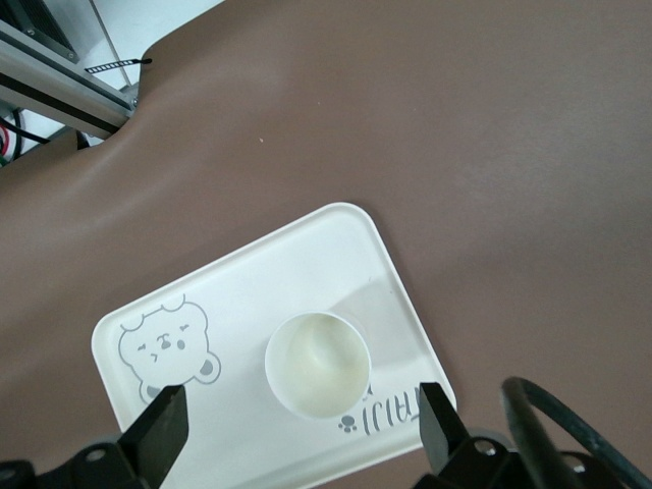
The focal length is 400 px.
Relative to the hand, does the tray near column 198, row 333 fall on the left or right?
Left, no doubt.
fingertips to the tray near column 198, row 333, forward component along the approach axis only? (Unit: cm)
Estimated 21.7 centimetres.
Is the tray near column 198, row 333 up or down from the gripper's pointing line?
You'd move down.
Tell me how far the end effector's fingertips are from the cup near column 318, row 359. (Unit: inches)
I'd put it at 7.9 inches.
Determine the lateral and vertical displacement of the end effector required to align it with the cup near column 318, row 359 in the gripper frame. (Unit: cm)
Move the gripper 0.3 centimetres right and 6.6 centimetres down.
